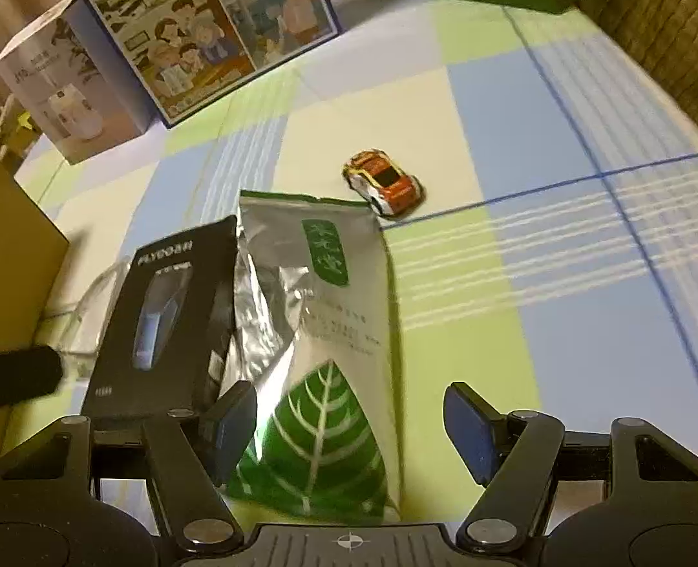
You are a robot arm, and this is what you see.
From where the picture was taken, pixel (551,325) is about 22 centimeters away.
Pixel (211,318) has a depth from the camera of 23 centimeters.
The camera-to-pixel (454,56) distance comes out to 39 centimeters.
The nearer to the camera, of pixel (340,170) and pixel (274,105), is pixel (340,170).
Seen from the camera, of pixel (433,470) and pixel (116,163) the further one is pixel (116,163).
